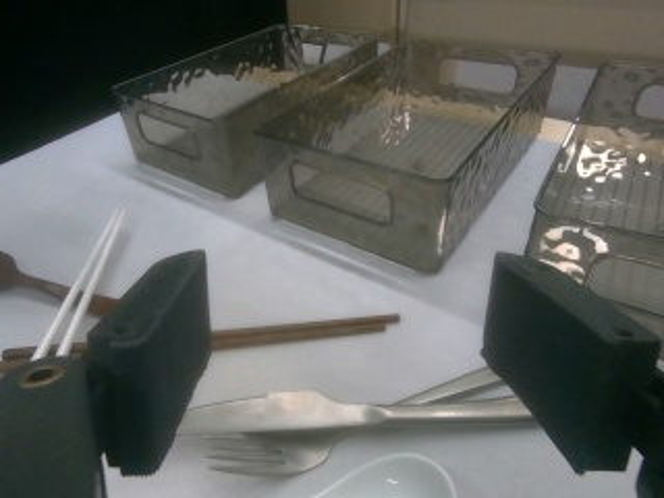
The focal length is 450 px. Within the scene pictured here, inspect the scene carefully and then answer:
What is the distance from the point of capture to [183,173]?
16.60 inches

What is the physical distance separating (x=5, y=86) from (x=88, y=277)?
58.8 cm

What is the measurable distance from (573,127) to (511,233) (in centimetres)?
8.3

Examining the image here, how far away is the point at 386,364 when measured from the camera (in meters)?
0.261

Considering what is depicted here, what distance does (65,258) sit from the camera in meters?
0.350

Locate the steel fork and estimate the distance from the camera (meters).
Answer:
[283, 449], 0.219 meters

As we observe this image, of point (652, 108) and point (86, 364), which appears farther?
point (652, 108)

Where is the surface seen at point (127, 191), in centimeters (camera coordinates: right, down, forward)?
(-19.6, -5.5, 42.1)

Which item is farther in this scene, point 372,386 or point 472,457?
point 372,386

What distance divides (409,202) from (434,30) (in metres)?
0.638

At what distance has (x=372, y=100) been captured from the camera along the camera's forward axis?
0.458 meters

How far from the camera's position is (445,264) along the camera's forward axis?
0.319 m

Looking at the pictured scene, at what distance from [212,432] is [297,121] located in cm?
24.9

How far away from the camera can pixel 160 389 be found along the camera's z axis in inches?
2.71

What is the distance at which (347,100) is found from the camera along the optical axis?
421 millimetres

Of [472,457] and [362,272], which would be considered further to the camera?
[362,272]

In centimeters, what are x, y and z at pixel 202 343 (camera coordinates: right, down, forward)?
(-2.7, 1.9, 9.1)

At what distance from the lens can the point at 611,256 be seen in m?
0.231
